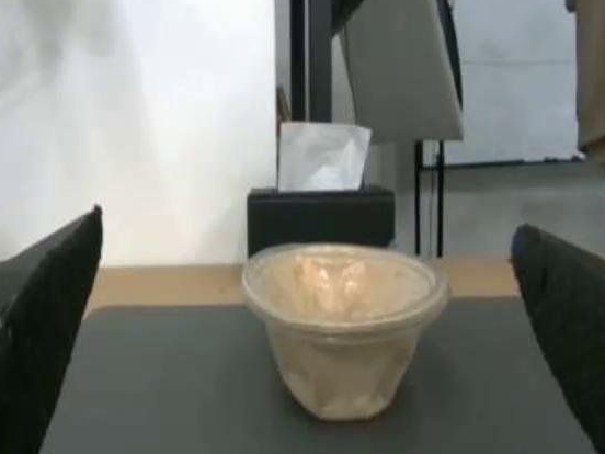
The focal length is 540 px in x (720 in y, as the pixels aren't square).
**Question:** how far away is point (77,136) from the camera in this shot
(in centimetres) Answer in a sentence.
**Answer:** I'd say 84.8 cm.

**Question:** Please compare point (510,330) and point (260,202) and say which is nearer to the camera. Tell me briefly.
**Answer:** Point (510,330), it seems.

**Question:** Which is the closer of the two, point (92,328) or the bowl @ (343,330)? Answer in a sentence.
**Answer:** The bowl @ (343,330) is closer.

